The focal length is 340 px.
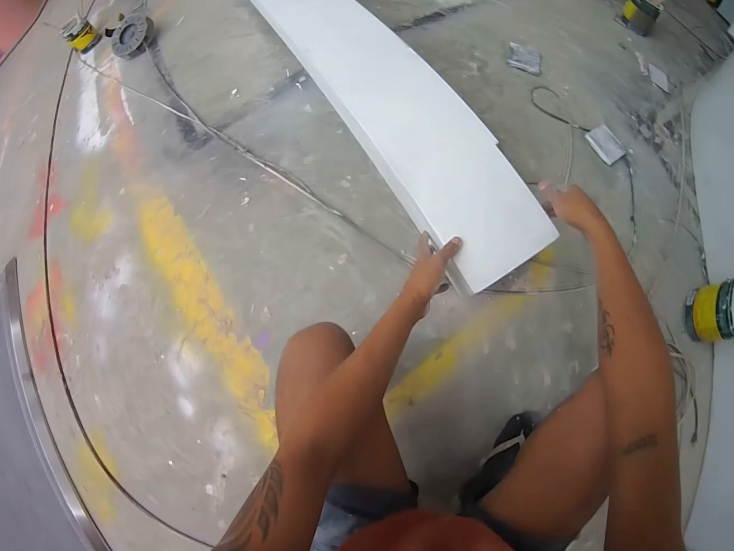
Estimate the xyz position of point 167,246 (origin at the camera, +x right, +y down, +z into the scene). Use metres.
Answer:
(-0.541, -0.073, 0.821)

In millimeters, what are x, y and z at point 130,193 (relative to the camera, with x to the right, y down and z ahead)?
(-736, -247, 863)

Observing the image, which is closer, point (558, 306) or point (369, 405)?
point (369, 405)

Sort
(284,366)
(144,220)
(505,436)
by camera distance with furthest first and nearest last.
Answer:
1. (144,220)
2. (505,436)
3. (284,366)

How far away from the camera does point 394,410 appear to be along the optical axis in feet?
2.30

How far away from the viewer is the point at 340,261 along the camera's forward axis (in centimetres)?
77.6

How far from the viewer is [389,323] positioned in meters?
0.45

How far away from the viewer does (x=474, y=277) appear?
1.728ft

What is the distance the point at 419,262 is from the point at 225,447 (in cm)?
63.6

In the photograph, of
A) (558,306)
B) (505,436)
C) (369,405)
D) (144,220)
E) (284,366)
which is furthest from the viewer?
(144,220)

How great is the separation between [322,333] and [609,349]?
1.247 feet

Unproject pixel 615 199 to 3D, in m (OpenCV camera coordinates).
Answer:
(0.686, -0.197, 0.747)

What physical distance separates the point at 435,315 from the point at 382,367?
1.072ft

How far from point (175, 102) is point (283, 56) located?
1.328ft

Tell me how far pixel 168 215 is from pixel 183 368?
420 mm

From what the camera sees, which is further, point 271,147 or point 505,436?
point 271,147

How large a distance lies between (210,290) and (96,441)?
67.9 cm

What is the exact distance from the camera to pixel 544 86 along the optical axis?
842mm

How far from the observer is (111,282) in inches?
31.92

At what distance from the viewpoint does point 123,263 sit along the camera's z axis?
0.82m

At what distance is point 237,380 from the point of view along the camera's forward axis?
2.396 ft

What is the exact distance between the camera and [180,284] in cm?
80.0
